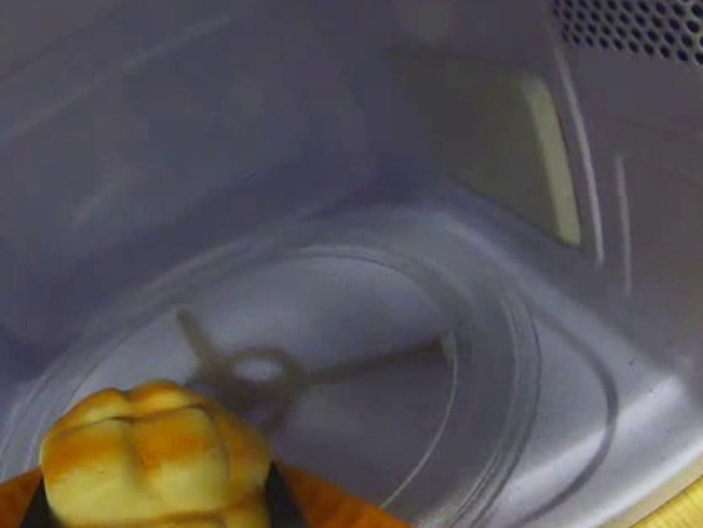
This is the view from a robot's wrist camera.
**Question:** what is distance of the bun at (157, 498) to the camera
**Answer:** 10.5 cm

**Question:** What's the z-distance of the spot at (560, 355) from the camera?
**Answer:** 17.3 cm

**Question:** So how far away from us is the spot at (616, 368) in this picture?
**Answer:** 16.0 cm

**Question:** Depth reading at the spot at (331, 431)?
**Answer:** 17.7 cm

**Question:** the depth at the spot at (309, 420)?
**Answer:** 18.3 cm

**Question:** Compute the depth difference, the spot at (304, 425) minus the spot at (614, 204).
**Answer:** 3.8 cm

